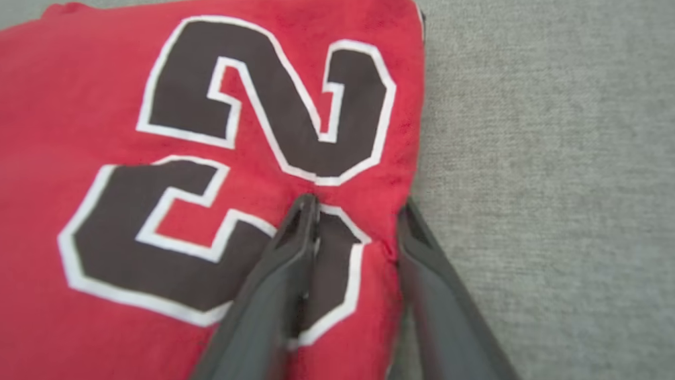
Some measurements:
How far does point [539, 176] lie from the point of view of this shot (mm)? Return JSON. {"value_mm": 92}
What's the camera's distance to point [403, 188] (mm)? Return JSON. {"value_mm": 89}
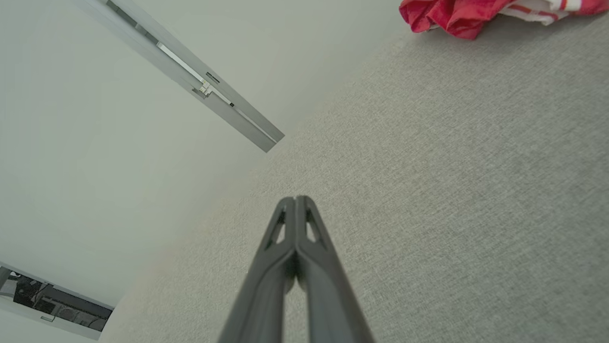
How far does point [71, 262] lie from the point of view of this shot (mm)? Return JSON. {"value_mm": 988}
What's the camera's distance to point [562, 177] (mm)? Return JSON. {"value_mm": 159}
